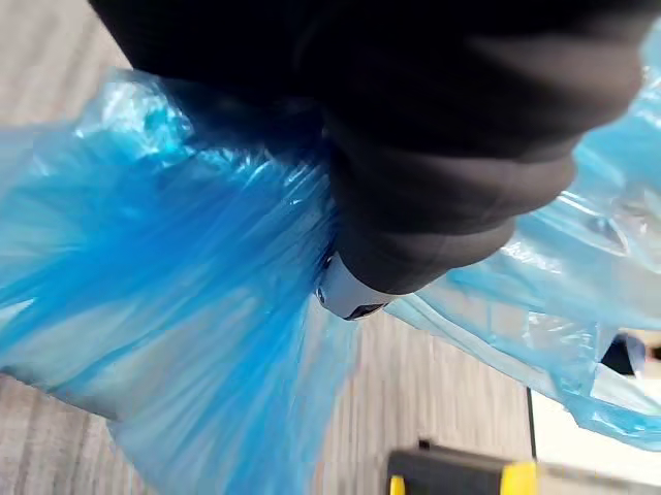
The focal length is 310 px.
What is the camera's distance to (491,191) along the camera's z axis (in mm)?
75

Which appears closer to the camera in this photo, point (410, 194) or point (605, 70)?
point (605, 70)

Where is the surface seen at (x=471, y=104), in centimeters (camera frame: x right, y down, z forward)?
(2.7, -3.1, 6.4)

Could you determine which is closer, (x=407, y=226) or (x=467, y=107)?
(x=467, y=107)

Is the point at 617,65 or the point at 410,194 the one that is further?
the point at 410,194

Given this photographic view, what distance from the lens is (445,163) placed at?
73 mm

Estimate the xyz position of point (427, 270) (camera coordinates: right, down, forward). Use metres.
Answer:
(0.029, 0.004, 0.104)

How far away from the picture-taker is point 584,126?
62 millimetres

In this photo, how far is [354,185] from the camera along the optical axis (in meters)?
0.090

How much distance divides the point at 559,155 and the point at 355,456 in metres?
1.033

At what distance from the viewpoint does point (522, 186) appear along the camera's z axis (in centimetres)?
7.5

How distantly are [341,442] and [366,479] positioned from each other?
0.176 meters

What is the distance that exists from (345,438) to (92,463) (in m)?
0.605

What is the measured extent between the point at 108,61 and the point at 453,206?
764mm

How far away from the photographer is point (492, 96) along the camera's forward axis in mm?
58

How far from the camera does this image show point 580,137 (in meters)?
0.069

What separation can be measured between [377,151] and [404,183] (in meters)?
0.010

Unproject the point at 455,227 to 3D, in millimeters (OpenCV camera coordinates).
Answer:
(34, -9, 90)

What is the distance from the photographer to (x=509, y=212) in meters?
0.082

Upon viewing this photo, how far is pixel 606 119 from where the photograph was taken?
0.203 feet
